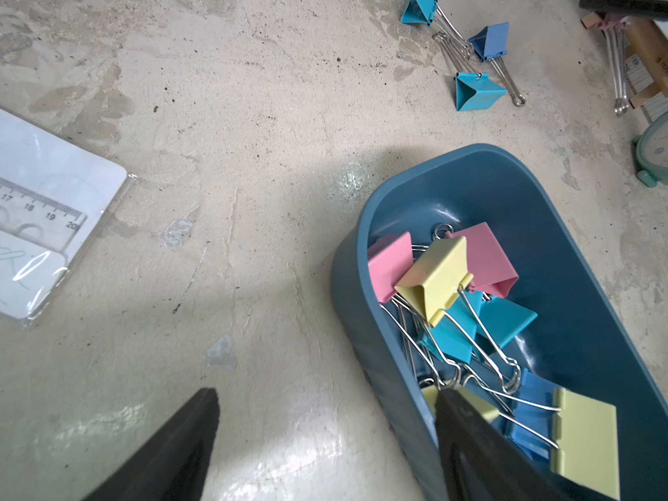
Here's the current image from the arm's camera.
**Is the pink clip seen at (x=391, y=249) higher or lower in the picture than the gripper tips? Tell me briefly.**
The pink clip seen at (x=391, y=249) is higher in the picture.

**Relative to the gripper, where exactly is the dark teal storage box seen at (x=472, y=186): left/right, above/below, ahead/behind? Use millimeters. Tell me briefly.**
Should be 105 mm right, 29 mm up and 145 mm forward.

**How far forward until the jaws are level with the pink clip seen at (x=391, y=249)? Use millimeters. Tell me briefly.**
About 95 mm.

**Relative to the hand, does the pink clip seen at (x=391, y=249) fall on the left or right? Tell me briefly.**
Right, no doubt.

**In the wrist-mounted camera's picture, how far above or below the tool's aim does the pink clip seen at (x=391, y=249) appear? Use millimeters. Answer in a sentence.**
Offset is 5 mm up.

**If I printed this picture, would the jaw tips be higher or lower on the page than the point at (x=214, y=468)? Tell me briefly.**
In the picture, the jaw tips appear higher than the point at (x=214, y=468).

